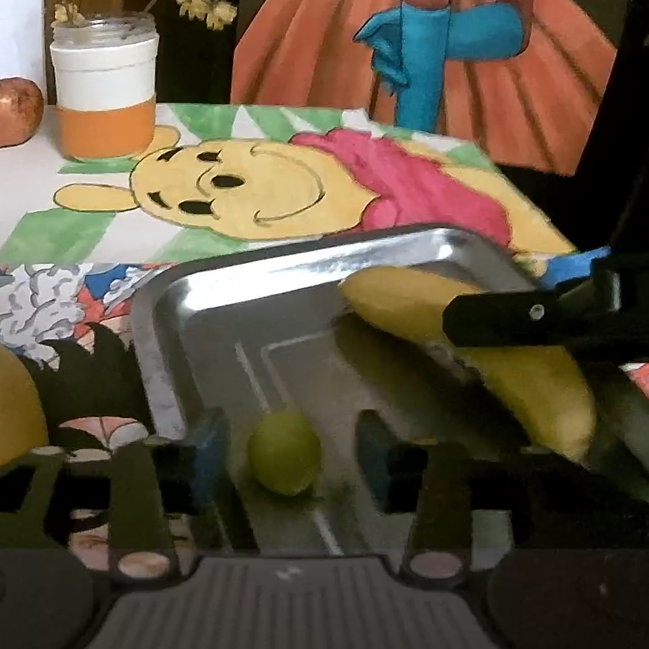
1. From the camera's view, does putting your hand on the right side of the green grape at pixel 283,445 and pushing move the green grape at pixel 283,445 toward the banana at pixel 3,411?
yes
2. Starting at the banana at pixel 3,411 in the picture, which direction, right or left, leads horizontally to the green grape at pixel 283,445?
right
